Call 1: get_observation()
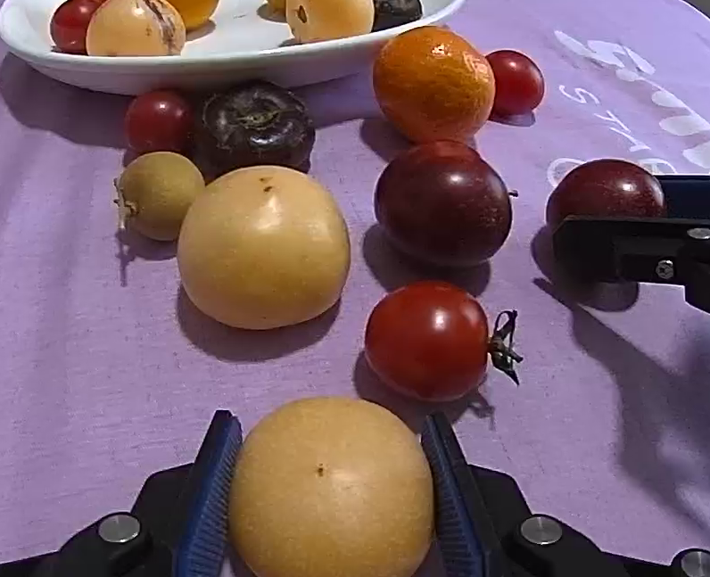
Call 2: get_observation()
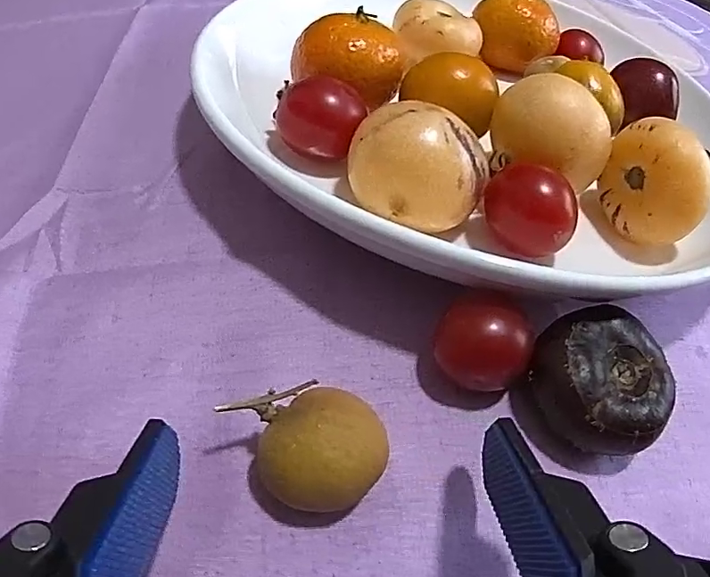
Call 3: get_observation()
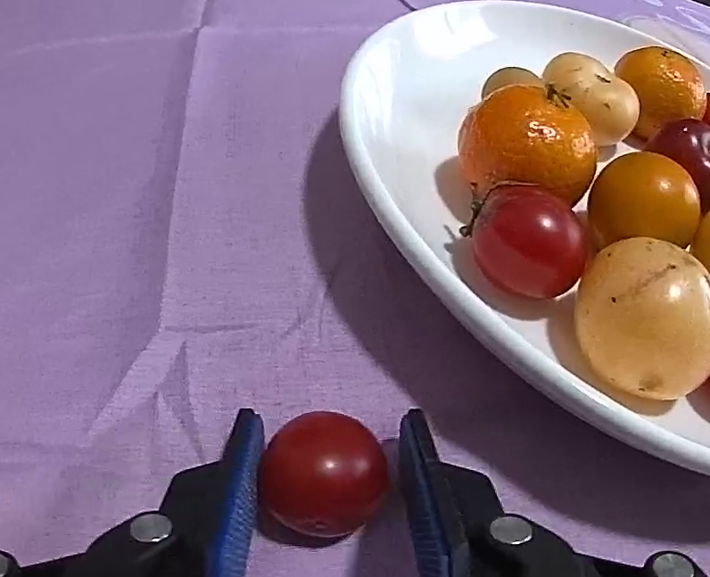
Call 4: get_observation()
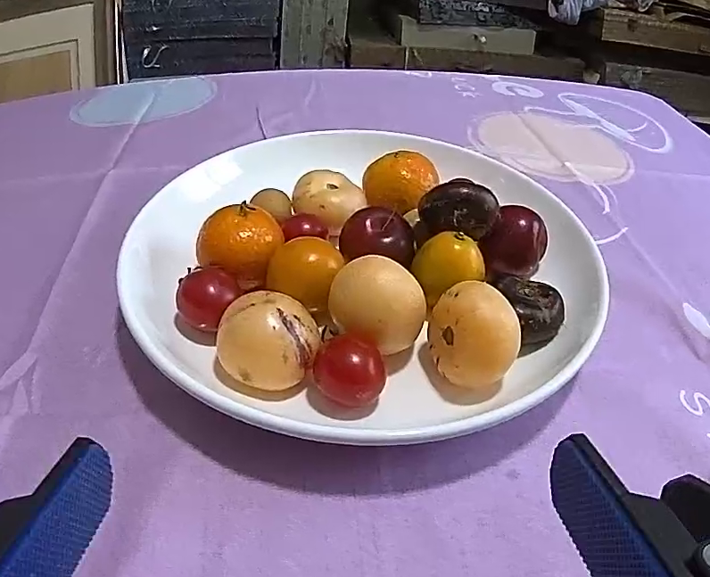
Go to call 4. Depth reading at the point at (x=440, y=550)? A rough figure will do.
Its depth is about 19 cm.
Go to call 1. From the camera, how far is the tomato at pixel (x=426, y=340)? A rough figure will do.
That's 12 cm.
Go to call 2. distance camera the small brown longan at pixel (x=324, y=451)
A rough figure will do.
The small brown longan at pixel (x=324, y=451) sits about 11 cm away.
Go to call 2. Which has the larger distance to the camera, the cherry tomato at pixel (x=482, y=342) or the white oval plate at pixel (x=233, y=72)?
The white oval plate.
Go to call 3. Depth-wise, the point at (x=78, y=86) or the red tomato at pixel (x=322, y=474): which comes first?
It looks like the red tomato at pixel (x=322, y=474) is nearer.
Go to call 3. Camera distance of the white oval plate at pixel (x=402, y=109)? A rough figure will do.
Its depth is about 19 cm.
